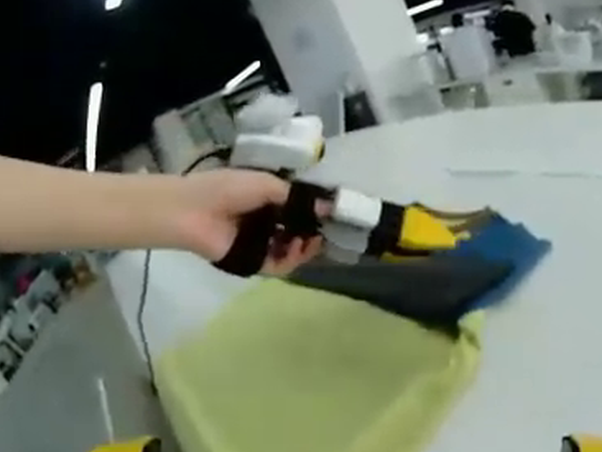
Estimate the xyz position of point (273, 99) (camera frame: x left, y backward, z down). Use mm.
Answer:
(25, -275, -105)

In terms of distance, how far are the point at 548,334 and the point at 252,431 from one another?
0.252 meters

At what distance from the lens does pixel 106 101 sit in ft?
14.746

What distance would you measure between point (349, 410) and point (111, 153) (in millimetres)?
6315

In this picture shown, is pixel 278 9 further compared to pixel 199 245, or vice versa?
pixel 278 9

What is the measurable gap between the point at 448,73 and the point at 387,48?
757mm

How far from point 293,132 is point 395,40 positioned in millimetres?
3366

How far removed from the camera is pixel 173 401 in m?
0.339

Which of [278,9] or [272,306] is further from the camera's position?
[278,9]

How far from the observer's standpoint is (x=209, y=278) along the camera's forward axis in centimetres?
64.7

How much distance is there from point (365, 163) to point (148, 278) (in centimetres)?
65.8

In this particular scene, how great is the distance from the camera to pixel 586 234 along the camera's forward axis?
274mm

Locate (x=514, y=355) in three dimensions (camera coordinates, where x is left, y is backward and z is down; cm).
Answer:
(-15.1, -20.3, 8.9)

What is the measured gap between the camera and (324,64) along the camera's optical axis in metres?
3.095

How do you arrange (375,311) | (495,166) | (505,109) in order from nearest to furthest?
(375,311) → (495,166) → (505,109)

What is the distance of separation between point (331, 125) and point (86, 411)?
5.514ft

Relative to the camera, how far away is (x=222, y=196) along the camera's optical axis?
24.8cm

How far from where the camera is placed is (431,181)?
58.6cm

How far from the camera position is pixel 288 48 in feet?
10.893

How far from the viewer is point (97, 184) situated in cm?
23.2

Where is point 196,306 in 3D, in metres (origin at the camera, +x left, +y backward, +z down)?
(0.176, -0.553, 0.127)

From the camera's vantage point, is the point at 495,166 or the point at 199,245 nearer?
the point at 199,245

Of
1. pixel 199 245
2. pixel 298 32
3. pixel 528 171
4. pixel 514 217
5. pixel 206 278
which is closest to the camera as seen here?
pixel 199 245
